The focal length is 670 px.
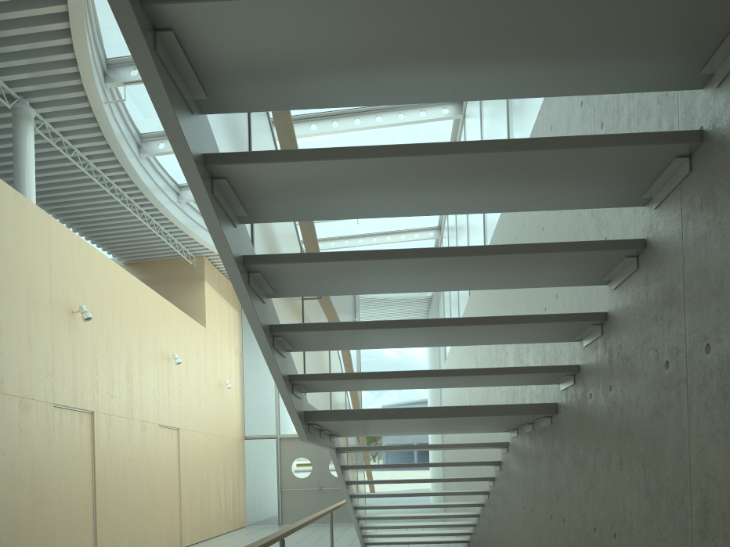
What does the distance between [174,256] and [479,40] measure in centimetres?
1235

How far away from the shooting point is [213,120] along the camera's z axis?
8.22ft

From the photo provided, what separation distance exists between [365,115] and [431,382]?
22.7 feet

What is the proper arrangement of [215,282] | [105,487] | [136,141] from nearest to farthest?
[105,487], [136,141], [215,282]

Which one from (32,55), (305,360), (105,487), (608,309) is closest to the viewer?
(608,309)

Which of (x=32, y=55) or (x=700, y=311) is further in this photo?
(x=32, y=55)

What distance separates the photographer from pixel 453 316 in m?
12.1

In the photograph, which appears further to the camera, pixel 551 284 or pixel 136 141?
pixel 136 141

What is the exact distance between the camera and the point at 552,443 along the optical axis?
13.0ft

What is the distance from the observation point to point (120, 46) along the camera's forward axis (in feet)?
26.8

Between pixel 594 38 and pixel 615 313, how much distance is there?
1.28m

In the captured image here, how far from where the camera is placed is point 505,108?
20.7 ft

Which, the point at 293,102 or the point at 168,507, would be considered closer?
the point at 293,102

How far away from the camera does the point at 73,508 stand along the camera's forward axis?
7.27 m

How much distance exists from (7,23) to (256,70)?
5891mm

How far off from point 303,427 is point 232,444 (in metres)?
11.1

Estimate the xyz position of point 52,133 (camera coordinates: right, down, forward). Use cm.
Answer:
(-373, -159, 883)

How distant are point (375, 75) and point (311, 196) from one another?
20.2 inches

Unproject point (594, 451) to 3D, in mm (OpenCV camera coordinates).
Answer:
(1106, 829, 3081)

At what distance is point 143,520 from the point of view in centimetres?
907

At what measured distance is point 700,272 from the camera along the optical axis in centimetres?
210

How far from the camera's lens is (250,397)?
15.8 metres

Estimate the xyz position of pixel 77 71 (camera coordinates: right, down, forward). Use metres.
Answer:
(-2.95, -1.98, 7.77)
